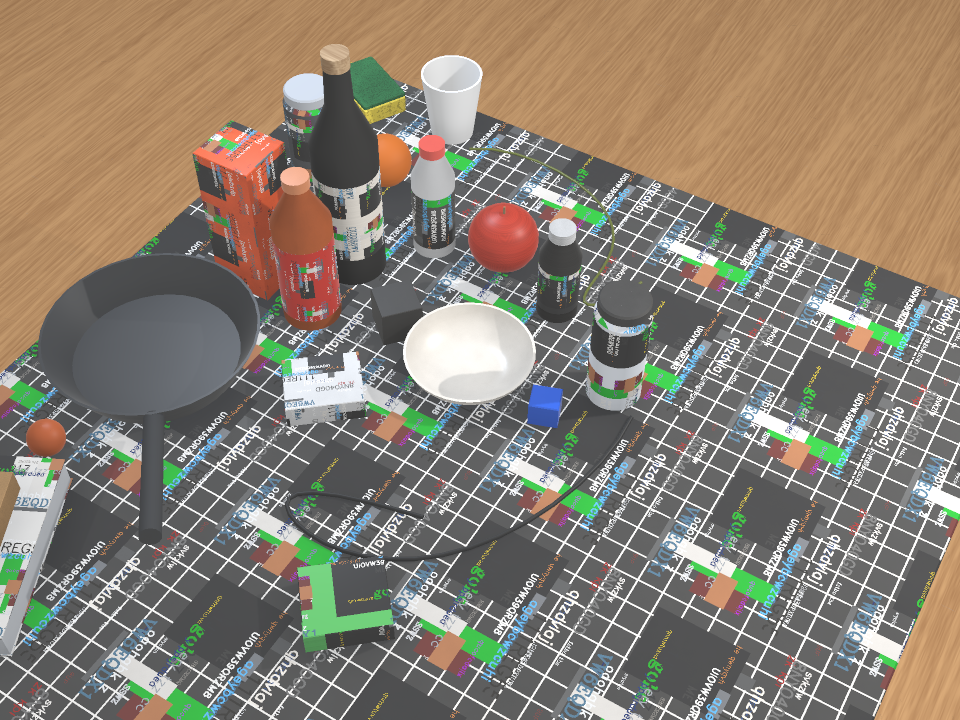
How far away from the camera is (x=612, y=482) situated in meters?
1.310

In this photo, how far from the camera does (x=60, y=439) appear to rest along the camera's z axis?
130.9 centimetres

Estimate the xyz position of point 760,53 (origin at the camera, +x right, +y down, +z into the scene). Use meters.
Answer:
(0.711, -0.777, 3.201)

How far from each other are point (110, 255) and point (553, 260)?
1.587 metres

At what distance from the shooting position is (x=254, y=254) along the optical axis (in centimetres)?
142.4

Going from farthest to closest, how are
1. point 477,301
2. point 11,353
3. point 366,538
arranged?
point 11,353, point 477,301, point 366,538

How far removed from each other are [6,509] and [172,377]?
0.242 meters

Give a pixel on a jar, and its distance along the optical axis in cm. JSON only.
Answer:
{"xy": [619, 344], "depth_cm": 128.4}

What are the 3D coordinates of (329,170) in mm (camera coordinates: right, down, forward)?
(-162, -205, 1363)

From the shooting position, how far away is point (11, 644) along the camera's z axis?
1177mm

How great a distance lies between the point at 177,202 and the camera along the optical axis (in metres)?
2.819

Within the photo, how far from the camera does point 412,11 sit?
331.0 cm

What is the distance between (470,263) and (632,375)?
291mm

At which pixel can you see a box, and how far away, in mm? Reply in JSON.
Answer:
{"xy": [323, 389], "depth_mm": 1351}

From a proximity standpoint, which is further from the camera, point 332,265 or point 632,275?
point 632,275

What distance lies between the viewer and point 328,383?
53.42 inches

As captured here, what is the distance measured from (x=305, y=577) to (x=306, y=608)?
0.034 metres

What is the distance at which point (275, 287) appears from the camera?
4.853 ft

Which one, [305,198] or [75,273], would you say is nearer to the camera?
[305,198]
